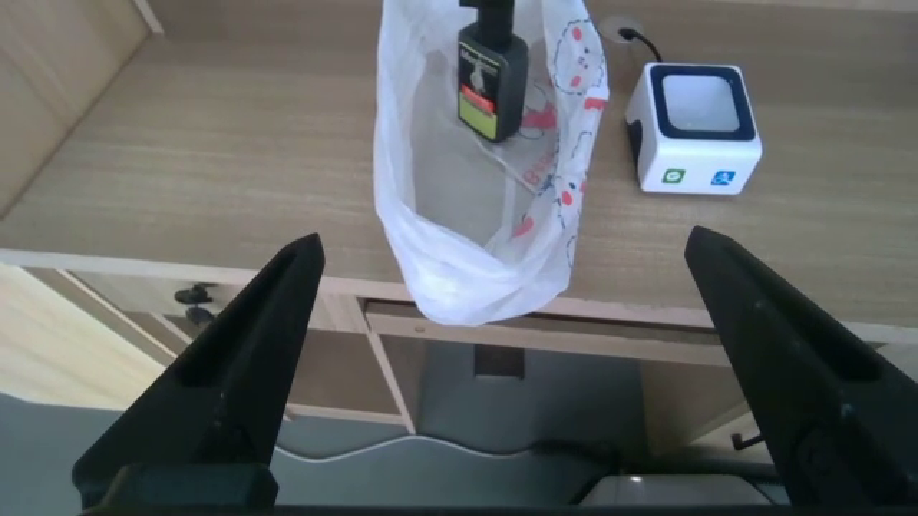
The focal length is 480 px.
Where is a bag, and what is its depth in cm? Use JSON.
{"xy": [479, 201], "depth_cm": 43.7}
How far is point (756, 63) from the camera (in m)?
0.563
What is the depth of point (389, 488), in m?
0.953
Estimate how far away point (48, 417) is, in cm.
107.8
